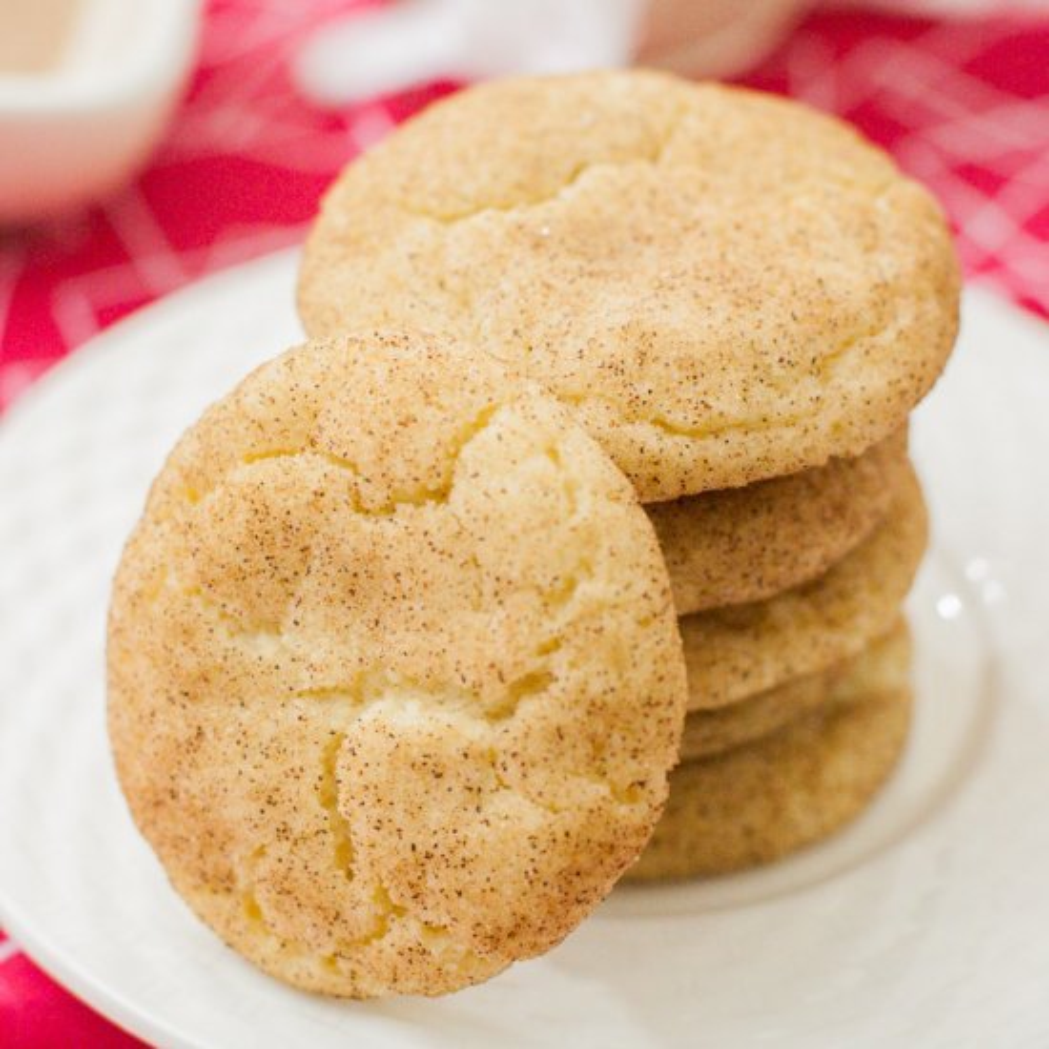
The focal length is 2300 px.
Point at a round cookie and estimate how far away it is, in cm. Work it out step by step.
Position in the image: (390, 668)
Edge pixels: (372, 336), (407, 988)
Size in the image = √((407 - 372)² + (988 - 336)²) = 653 px
Real size ≈ 7.8 cm
Depth = focal length · real size / size in the image = 2300 · 7.8 / 653 = 27.5 cm
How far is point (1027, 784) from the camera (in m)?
0.336
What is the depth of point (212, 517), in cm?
28.5
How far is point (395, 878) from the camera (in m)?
0.275
